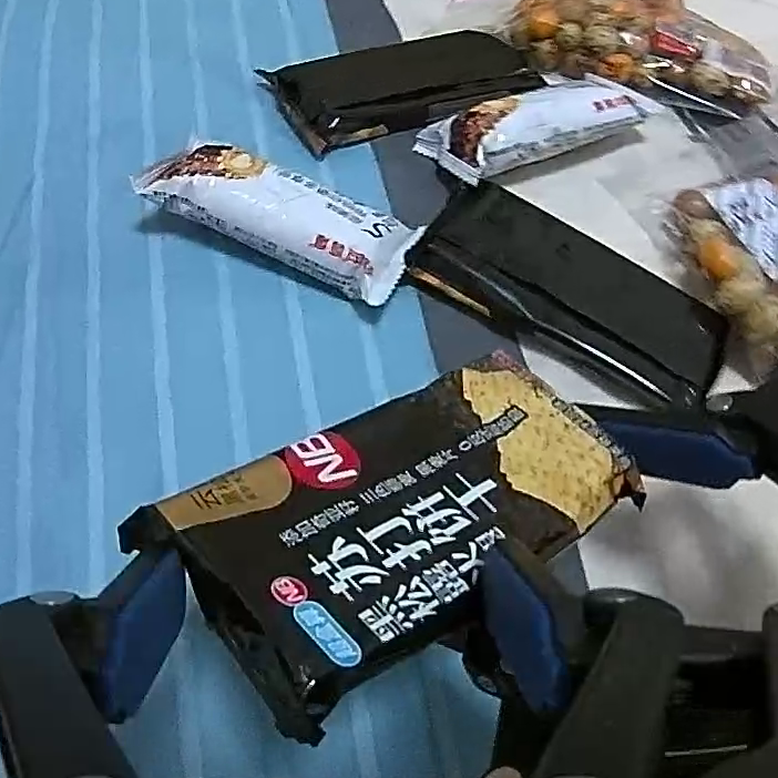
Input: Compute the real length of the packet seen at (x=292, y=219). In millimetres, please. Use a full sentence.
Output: At full length, the packet seen at (x=292, y=219) measures close to 98 mm.
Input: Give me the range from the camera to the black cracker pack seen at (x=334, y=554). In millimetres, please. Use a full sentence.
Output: Measured from the camera, the black cracker pack seen at (x=334, y=554) is 160 mm away.
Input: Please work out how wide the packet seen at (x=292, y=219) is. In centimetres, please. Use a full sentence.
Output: The span of the packet seen at (x=292, y=219) from edge to edge is 3.1 cm.
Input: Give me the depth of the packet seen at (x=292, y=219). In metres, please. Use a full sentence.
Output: The camera is separated from the packet seen at (x=292, y=219) by 0.286 m.
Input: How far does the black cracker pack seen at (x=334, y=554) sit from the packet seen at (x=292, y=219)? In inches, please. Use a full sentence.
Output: The distance from the packet seen at (x=292, y=219) to the black cracker pack seen at (x=334, y=554) is 6.1 in.
